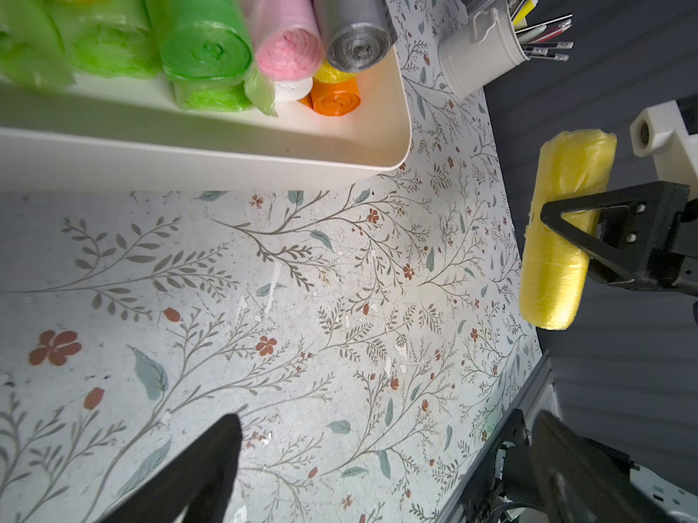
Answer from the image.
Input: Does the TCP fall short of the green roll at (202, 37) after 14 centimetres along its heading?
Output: nope
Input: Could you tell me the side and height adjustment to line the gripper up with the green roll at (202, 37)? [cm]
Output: 8.6 centimetres to the left and 11.4 centimetres up, roughly.
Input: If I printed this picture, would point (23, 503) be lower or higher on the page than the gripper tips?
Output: In the picture, point (23, 503) appears lower than the gripper tips.
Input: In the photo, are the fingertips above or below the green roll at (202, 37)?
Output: In the photo, the fingertips are below the green roll at (202, 37).
